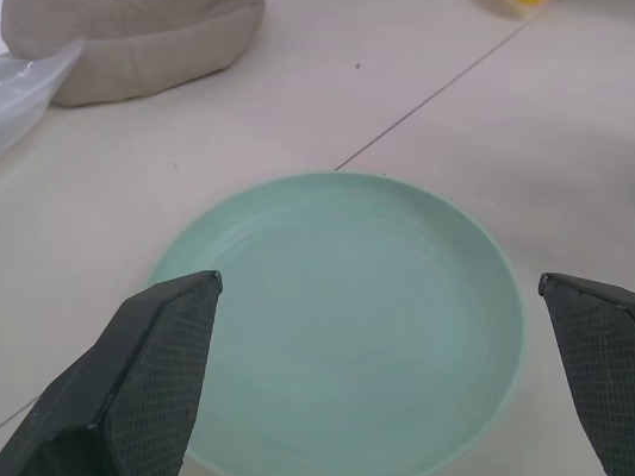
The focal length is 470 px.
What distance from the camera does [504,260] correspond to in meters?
0.251

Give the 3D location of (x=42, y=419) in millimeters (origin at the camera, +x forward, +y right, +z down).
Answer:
(59, -34, 23)

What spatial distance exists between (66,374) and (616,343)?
0.085 metres

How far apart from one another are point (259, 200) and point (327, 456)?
16.8 cm

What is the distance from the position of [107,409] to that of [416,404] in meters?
0.175

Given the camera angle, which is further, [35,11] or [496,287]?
[35,11]

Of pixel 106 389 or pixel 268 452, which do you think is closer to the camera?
pixel 106 389

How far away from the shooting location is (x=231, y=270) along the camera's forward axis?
27.5 cm

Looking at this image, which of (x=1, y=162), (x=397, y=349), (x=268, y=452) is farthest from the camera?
(x=1, y=162)

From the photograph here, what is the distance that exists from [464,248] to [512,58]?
268 mm

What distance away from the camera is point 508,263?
0.818 ft

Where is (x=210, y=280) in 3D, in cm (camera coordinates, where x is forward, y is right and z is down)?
(9.9, -2.2, 0.9)

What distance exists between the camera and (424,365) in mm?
223

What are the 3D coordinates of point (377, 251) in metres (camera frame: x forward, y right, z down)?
(0.277, 0.035, 0.008)

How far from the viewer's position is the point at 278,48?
0.483 metres

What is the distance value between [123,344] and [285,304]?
0.190m

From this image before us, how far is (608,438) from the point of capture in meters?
0.076

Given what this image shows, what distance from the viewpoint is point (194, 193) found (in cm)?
33.3

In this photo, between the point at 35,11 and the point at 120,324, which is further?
the point at 35,11

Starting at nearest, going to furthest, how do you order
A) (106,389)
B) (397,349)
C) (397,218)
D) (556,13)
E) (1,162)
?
(106,389) → (397,349) → (397,218) → (1,162) → (556,13)

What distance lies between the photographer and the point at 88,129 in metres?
0.404

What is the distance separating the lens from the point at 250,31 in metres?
0.472

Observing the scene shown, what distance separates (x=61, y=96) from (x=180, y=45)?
114mm
